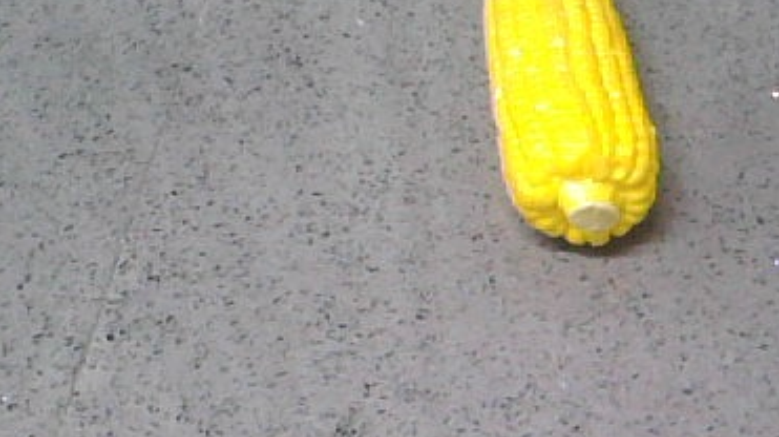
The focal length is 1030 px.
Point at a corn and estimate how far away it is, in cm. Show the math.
Pixel: (572, 118)
Endpoints: (490, 73), (631, 51)
Size in the image = sqrt((631 - 490)**2 + (73 - 51)**2) = 143 px
Actual size ~ 4.8 cm
Distance = focal length * actual size / size in the image = 1030 * 4.8 / 143 = 34.6 cm
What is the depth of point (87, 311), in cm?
32.8
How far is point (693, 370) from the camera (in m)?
0.320
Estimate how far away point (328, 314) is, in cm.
33.0
